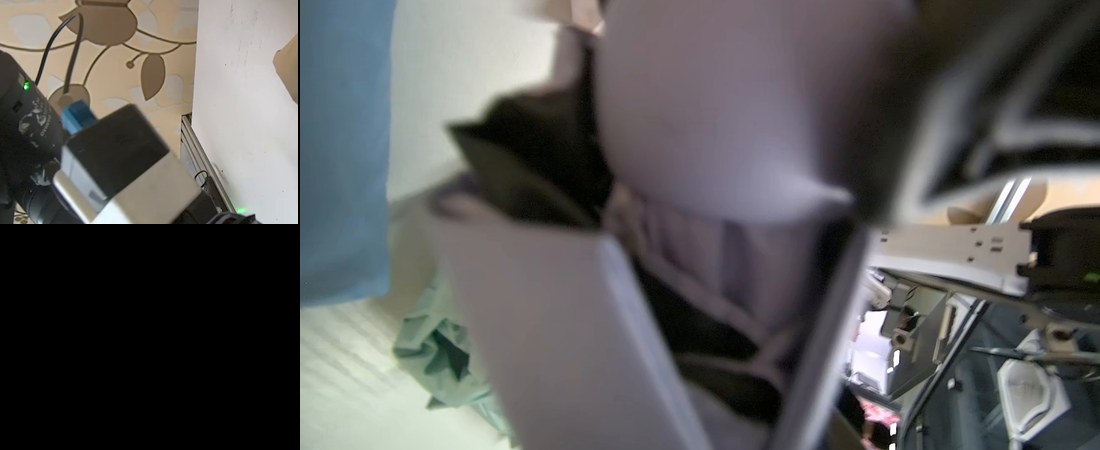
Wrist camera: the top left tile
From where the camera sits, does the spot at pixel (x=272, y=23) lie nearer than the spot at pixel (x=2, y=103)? Nope.
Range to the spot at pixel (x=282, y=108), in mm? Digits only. 257
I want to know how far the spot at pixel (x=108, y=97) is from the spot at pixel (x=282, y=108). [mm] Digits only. 467
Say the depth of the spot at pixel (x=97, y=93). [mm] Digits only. 654
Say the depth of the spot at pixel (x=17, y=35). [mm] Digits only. 579
